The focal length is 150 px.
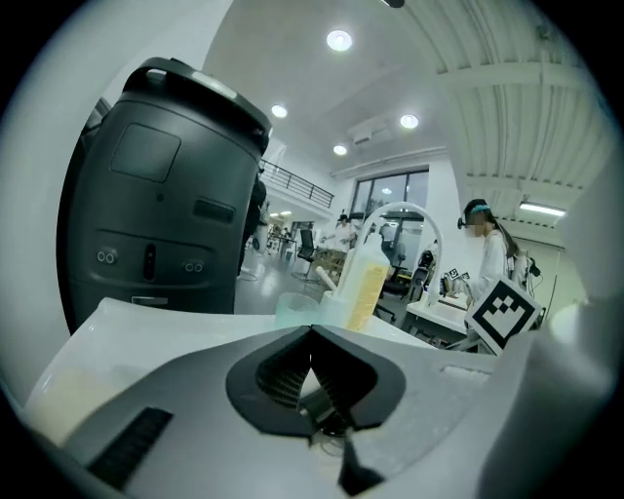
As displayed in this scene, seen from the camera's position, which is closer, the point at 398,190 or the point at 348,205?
the point at 398,190

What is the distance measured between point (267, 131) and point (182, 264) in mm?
455

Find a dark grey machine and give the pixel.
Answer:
(161,194)

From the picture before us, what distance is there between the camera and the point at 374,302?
336 mm

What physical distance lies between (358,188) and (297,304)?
6780 millimetres

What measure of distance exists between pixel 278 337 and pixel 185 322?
9.28 inches

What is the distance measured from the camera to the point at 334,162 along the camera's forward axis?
19.093 ft

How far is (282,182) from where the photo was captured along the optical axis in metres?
5.346

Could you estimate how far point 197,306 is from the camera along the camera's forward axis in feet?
1.166

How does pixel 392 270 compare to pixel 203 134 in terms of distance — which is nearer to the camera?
pixel 203 134

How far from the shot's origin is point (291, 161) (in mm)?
5257

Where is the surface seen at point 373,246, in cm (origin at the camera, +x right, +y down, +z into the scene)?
(14.4, -1.3, 32.4)

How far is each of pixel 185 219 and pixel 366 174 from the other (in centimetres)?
638.4

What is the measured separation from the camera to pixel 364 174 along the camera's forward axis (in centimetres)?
541.9

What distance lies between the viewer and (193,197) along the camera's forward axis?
0.302m

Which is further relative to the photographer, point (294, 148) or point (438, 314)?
point (294, 148)

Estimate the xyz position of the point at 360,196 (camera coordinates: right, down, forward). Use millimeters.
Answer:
(2088, -2360, 5894)

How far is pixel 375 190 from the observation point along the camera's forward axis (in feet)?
17.539
